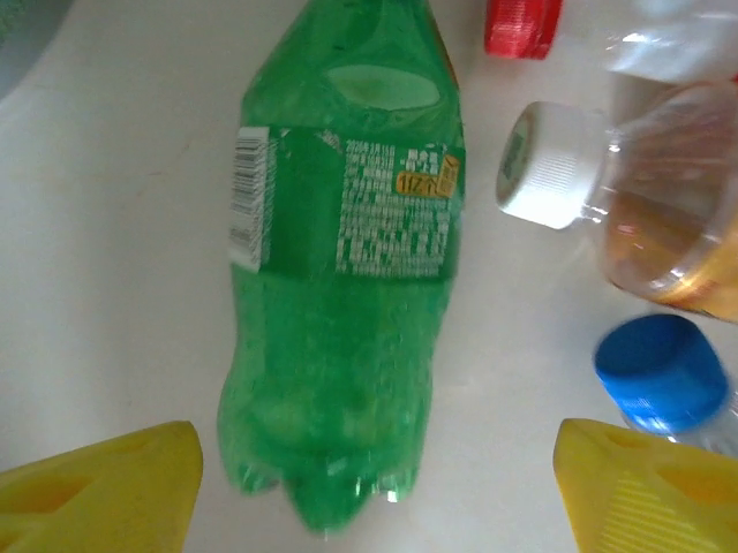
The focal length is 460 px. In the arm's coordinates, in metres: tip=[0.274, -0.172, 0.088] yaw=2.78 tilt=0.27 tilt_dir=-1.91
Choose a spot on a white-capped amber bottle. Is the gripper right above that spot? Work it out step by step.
White-capped amber bottle: pixel (680, 219)
Where the gripper would land: (377, 407)
Offset right in the picture ≈ 0.071 m
Offset up in the picture ≈ 0.044 m
Picture right, in the arm's axes = (cos(yaw), sin(yaw)) = (cos(2.78), sin(2.78)) = (-0.935, 0.354)
Picture up, in the arm's axes = (-sin(yaw), cos(yaw)) = (-0.354, -0.935)
Move = offset right × picture right + offset up × picture up = 0.071 × (-0.935, 0.354) + 0.044 × (-0.354, -0.935) = (-0.082, -0.016) m
Target = tip + move = (0.274, -0.172) + (-0.082, -0.016) = (0.192, -0.188) m
Distance to move = √((-0.082)² + (-0.016)²) = 0.084 m
Lined up (within 0.02 m)? 0.084 ≥ 0.02, so no
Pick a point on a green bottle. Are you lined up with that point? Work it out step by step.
Green bottle: pixel (347, 288)
Where the gripper would land: (377, 407)
Offset right in the picture ≈ -0.005 m
Offset up in the picture ≈ 0.031 m
Picture right, in the arm's axes = (cos(yaw), sin(yaw)) = (cos(2.78), sin(2.78)) = (-0.935, 0.354)
Picture up, in the arm's axes = (-sin(yaw), cos(yaw)) = (-0.354, -0.935)
Move = offset right × picture right + offset up × picture up = -0.005 × (-0.935, 0.354) + 0.031 × (-0.354, -0.935) = (-0.006, -0.031) m
Target = tip + move = (0.274, -0.172) + (-0.006, -0.031) = (0.268, -0.203) m
Distance to move = √((-0.006)² + (-0.031)²) = 0.032 m
Lined up (within 0.02 m)? 0.032 ≥ 0.02, so no
